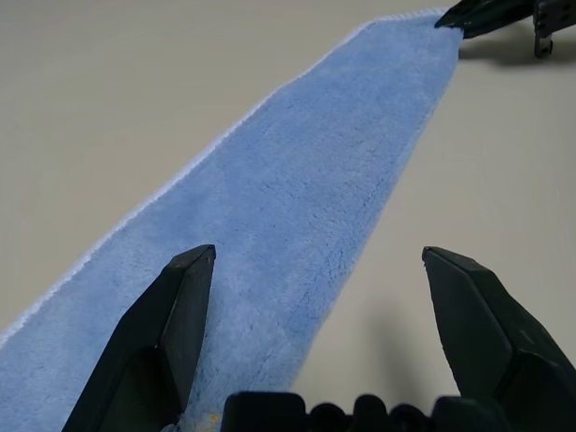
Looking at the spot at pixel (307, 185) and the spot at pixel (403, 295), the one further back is the spot at pixel (307, 185).
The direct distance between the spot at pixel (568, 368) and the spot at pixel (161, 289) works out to 0.089 m.
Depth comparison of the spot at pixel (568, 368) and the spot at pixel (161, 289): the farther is the spot at pixel (161, 289).
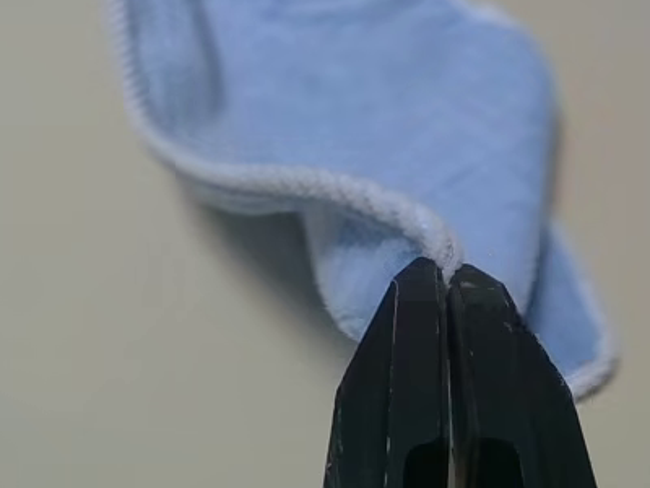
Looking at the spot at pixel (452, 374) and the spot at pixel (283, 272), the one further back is the spot at pixel (283, 272).
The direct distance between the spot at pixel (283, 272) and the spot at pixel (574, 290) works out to 0.120 m.
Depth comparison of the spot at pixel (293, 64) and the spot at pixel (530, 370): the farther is the spot at pixel (293, 64).
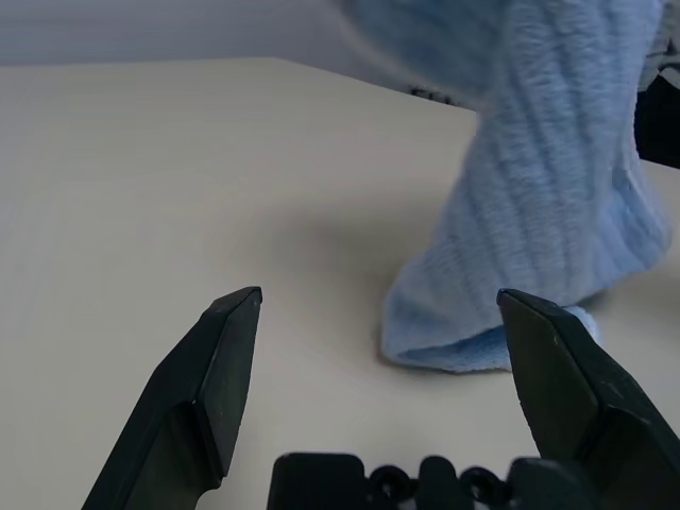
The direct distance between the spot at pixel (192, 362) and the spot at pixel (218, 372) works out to 0.006 m.
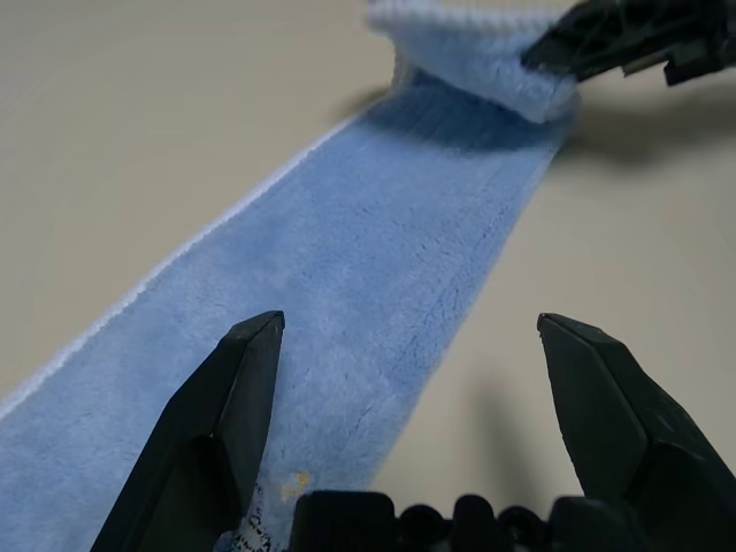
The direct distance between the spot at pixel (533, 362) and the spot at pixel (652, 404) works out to 0.091 m.
